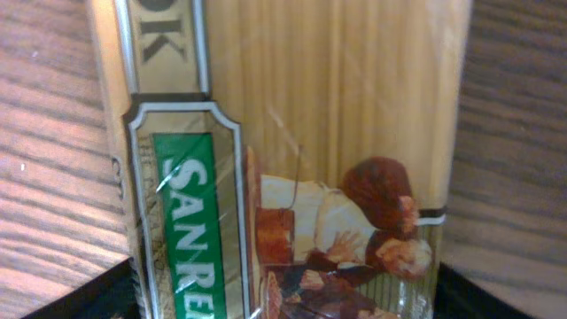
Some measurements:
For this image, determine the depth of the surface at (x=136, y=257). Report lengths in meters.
About 0.065 meters
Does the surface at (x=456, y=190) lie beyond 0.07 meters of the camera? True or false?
True
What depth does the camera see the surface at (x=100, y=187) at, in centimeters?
About 9.8 centimeters
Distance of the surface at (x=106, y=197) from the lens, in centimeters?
About 9.9 centimeters
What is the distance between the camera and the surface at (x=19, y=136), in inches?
About 3.8 inches
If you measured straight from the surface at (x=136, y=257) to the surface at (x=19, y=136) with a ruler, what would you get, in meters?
About 0.070 meters
